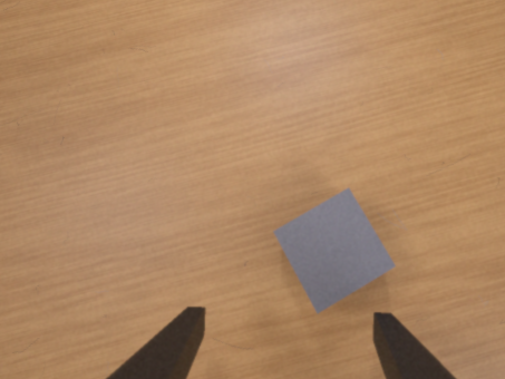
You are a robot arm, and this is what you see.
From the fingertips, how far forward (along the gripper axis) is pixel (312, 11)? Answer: 63 millimetres
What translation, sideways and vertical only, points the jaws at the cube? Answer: right: 15 millimetres, up: 21 millimetres
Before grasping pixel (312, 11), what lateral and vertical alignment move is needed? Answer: right: 10 millimetres, up: 112 millimetres
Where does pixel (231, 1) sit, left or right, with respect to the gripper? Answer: left
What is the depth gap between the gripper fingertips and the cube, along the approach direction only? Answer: 7 millimetres
